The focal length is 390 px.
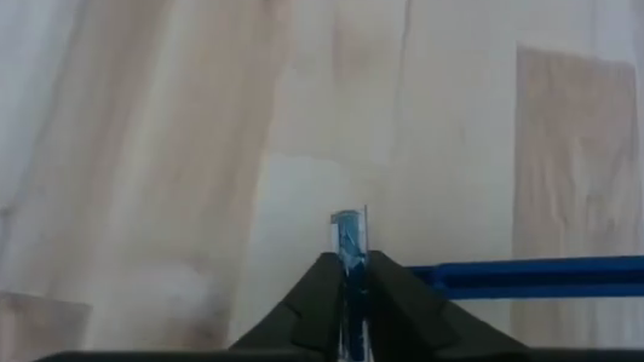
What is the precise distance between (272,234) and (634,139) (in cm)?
13.4

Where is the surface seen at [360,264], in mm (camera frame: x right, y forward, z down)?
(10, 100, 21)

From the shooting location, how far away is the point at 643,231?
133 mm

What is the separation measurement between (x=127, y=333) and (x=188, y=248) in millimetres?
30

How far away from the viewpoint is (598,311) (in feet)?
0.41

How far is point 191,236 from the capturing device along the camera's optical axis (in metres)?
0.12

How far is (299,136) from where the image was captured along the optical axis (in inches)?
5.35

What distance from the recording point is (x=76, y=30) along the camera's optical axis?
143 mm

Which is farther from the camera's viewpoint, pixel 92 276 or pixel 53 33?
pixel 53 33

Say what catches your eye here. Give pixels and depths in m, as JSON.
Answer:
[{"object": "blue handle", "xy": [558, 276], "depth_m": 0.109}]

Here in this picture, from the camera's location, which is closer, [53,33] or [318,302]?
[318,302]

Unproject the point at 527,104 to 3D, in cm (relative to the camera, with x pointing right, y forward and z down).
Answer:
(7.5, 14.4, -2.8)

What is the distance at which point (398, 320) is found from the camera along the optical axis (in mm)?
70

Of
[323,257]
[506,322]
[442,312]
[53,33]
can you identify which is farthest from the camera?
[53,33]

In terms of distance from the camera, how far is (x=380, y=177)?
0.13 m

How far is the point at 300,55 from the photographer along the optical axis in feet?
0.47

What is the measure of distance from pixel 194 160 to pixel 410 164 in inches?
2.89
